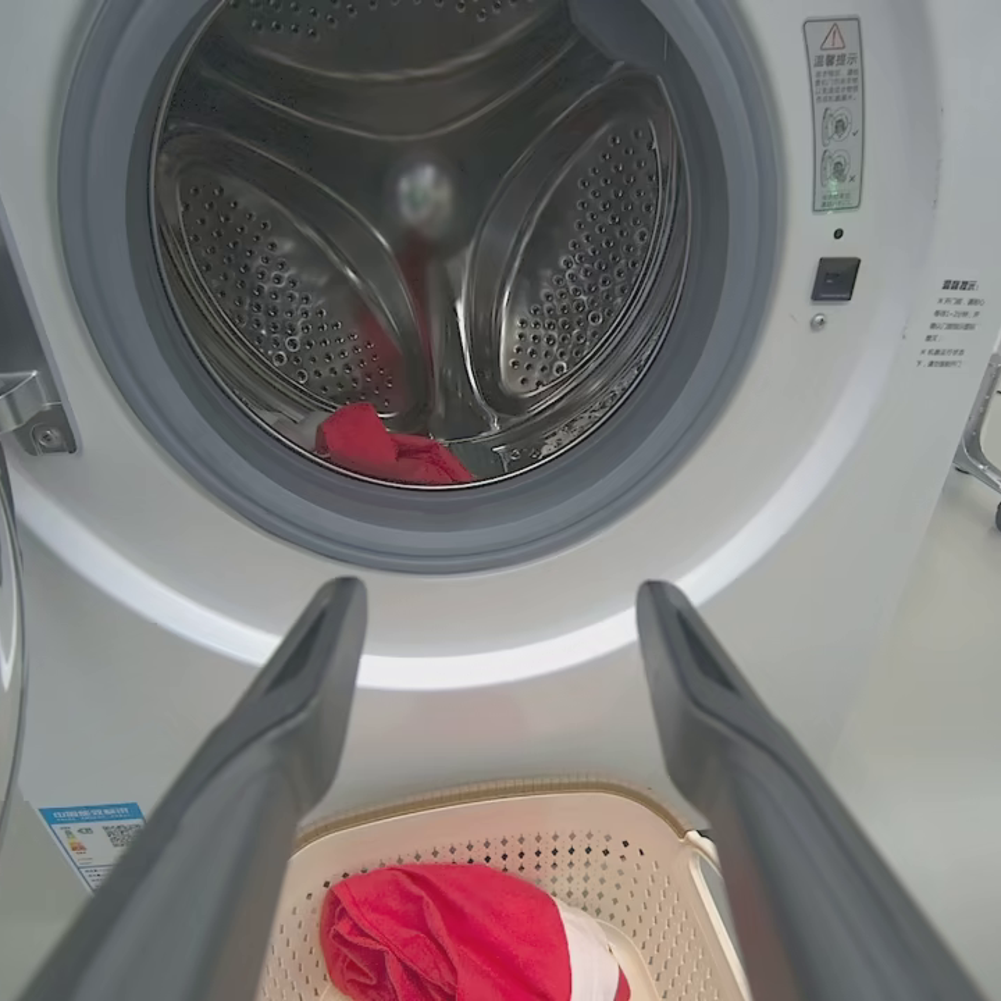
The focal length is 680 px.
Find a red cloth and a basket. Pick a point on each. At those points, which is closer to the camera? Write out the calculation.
Red cloth: pixel (441, 933), depth ~ 40.6 cm
Basket: pixel (584, 839), depth ~ 46.5 cm
Depths: 40.6 < 46.5
Closer to the camera: red cloth
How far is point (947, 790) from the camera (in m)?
0.620
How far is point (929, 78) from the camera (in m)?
0.272
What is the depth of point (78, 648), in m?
0.363
